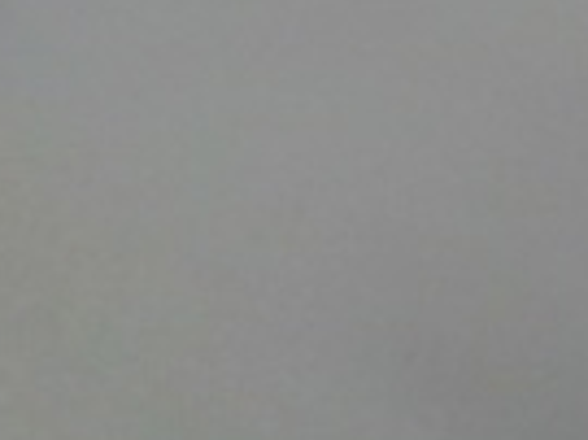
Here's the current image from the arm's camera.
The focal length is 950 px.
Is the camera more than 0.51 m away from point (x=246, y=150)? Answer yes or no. no
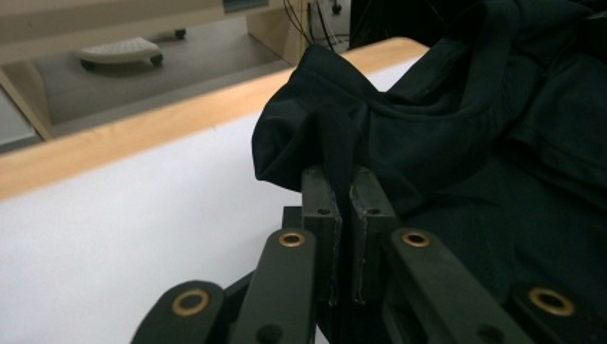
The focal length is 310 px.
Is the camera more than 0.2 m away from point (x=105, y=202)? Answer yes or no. yes
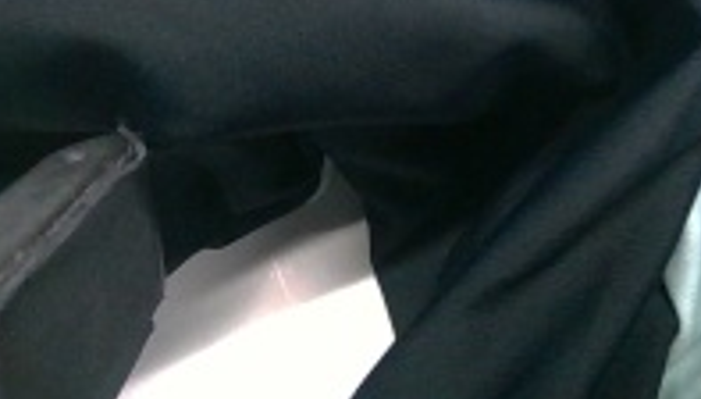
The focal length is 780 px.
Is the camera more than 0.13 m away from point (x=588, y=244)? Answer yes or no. no
